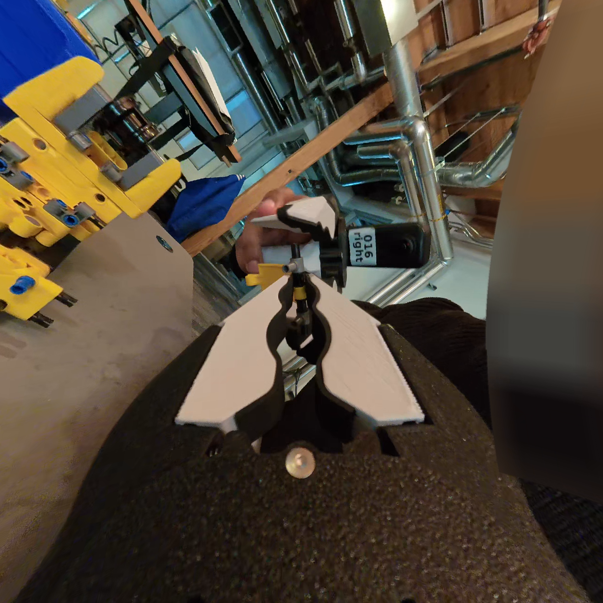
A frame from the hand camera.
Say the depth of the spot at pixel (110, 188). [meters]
0.15 m.

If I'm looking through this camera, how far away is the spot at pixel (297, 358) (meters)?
3.23 m.

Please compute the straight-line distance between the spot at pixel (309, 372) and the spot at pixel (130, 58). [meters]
6.71 m.

